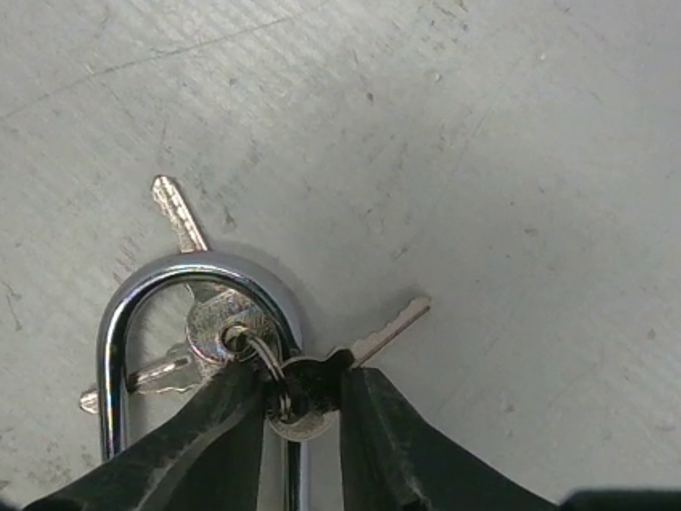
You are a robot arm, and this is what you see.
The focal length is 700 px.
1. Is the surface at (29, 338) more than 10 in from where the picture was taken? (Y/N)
N
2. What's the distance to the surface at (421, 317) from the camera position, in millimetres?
Estimated at 156 mm.
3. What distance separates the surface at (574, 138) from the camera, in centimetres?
15.1 cm from the camera.
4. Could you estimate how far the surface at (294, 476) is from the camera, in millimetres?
Approximately 157 mm.
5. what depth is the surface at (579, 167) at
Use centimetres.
15.2 cm.
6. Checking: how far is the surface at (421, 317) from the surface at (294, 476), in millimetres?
roughly 47 mm
